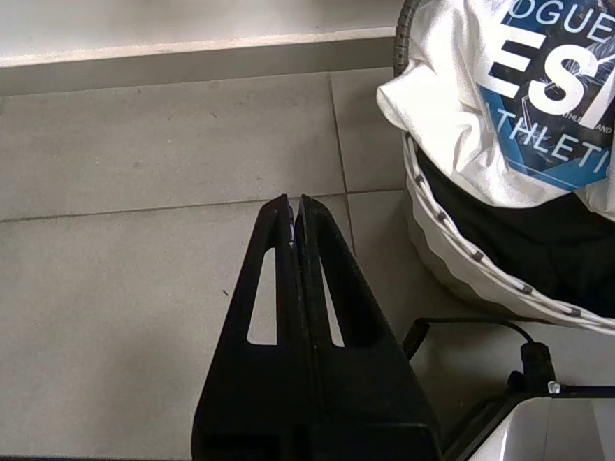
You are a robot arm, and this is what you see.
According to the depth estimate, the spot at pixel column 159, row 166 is 0.75 m from the camera.
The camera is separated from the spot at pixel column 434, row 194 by 0.42 m.
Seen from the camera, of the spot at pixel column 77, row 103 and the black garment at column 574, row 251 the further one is the spot at pixel column 77, row 103.
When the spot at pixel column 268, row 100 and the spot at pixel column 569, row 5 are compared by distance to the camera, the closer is the spot at pixel column 569, row 5.
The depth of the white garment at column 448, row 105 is 0.38 m.
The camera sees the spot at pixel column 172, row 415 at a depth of 0.63 m.
